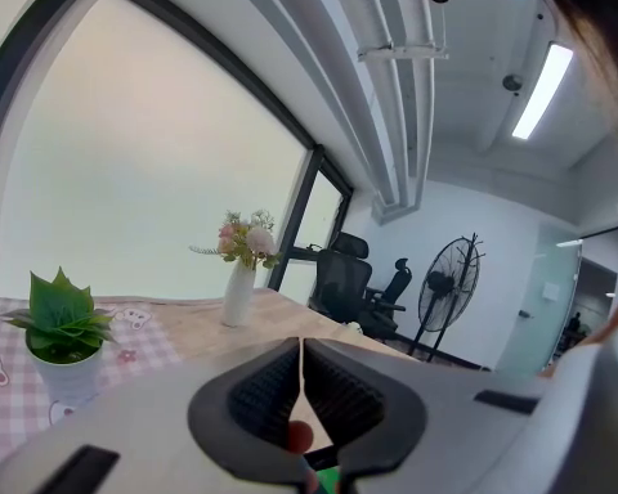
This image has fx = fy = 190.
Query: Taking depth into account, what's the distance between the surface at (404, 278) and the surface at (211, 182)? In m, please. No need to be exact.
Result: 2.42 m.
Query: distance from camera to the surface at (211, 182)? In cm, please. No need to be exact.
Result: 92 cm.
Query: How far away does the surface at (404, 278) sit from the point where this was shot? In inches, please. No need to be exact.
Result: 94 in.
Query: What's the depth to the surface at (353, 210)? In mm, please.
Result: 2302 mm.
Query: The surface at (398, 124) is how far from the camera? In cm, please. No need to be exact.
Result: 118 cm.
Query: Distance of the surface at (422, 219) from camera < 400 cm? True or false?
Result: True.
